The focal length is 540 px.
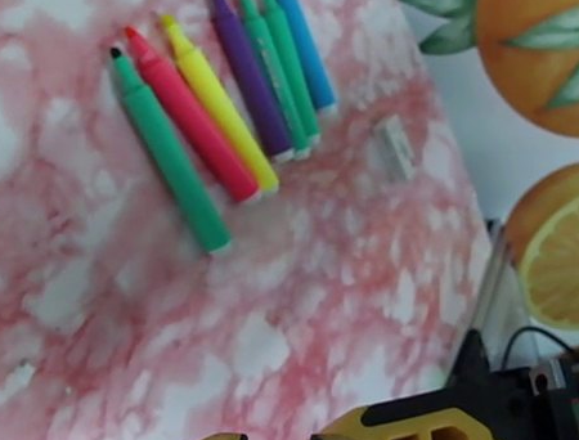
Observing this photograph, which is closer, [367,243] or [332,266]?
[332,266]

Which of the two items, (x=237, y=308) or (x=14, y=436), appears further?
(x=237, y=308)

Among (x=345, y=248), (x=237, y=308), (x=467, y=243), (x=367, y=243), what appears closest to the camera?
(x=237, y=308)

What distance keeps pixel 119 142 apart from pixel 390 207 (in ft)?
0.897

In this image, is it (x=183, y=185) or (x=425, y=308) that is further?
(x=425, y=308)

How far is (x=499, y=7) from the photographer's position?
0.580 metres

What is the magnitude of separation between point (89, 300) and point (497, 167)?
59.4cm

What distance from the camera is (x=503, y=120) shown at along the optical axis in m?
0.653

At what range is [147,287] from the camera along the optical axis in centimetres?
26.3

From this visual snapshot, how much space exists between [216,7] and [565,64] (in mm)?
454

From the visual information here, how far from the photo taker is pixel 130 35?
0.268 m

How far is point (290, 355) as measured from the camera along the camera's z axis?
338 millimetres

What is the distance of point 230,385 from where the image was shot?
0.972 ft

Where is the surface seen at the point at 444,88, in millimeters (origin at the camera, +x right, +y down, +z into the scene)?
(200, -167, 671)

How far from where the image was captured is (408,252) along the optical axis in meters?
0.485

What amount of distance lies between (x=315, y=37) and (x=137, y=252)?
24.8 centimetres

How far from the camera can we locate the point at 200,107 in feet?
0.964

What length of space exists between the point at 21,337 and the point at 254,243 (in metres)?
0.158

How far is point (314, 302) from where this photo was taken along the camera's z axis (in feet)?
1.203

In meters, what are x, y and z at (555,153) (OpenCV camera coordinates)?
(0.341, -0.081, 0.638)

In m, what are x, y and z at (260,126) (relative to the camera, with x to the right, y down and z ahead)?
(-0.018, -0.059, 0.345)

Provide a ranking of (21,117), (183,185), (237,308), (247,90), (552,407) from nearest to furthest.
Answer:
(552,407) < (21,117) < (183,185) < (237,308) < (247,90)

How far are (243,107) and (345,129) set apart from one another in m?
0.118
